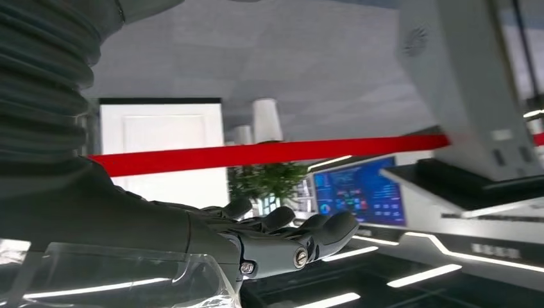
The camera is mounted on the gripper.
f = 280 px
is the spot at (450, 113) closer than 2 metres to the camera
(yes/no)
yes

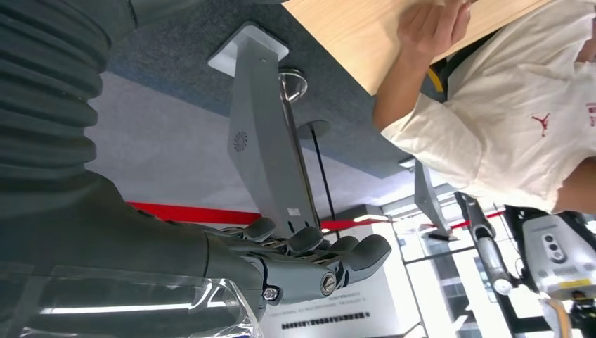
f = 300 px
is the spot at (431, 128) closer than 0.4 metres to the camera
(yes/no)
no

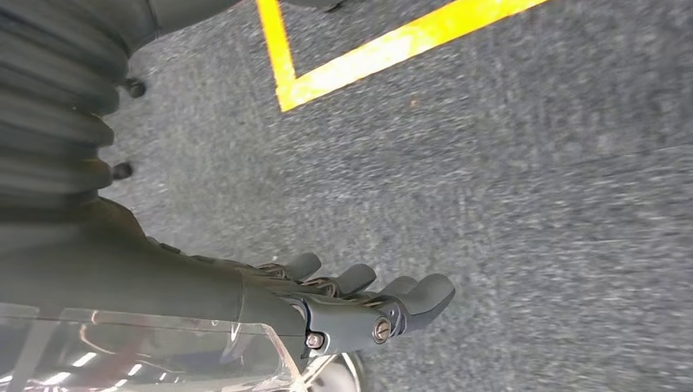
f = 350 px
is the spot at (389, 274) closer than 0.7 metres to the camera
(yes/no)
no

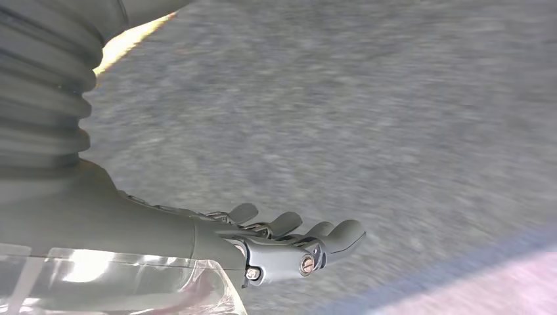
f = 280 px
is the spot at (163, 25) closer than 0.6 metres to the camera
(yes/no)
no

